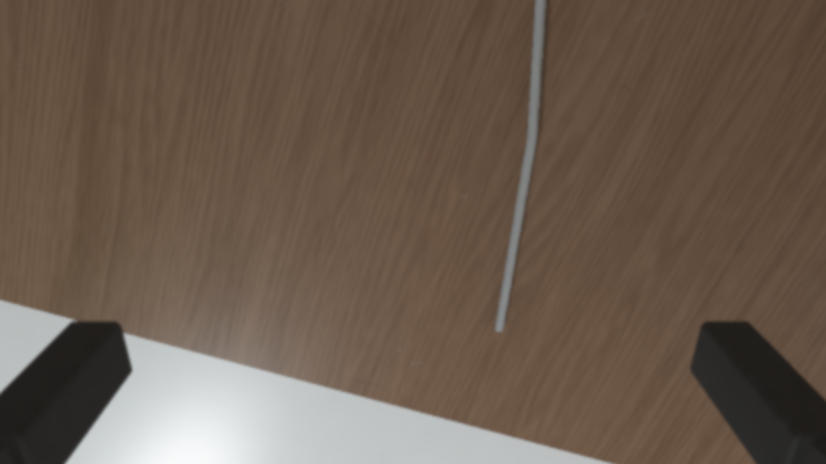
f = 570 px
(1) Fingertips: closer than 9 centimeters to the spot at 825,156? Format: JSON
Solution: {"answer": false}
